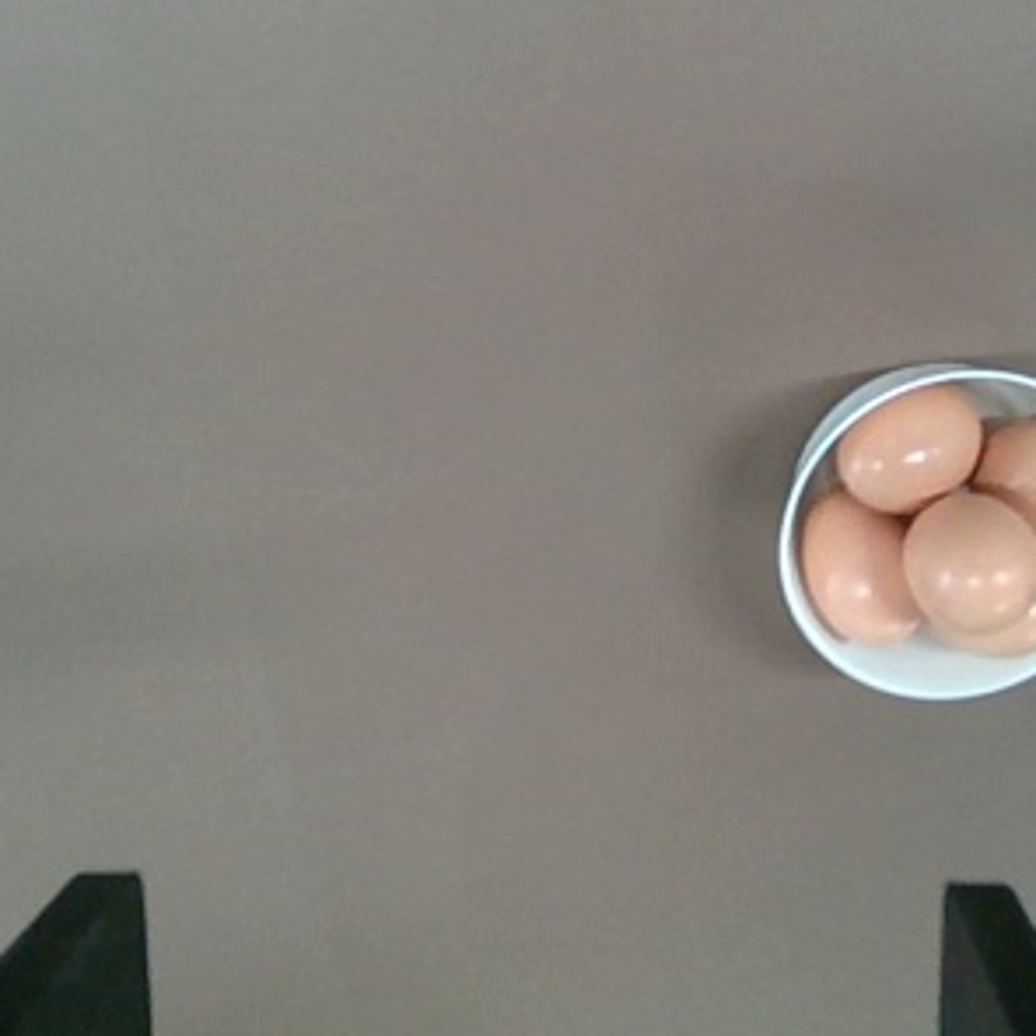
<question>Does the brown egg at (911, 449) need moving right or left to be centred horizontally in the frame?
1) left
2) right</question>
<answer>1) left</answer>
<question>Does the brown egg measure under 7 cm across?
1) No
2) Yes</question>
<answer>2) Yes</answer>
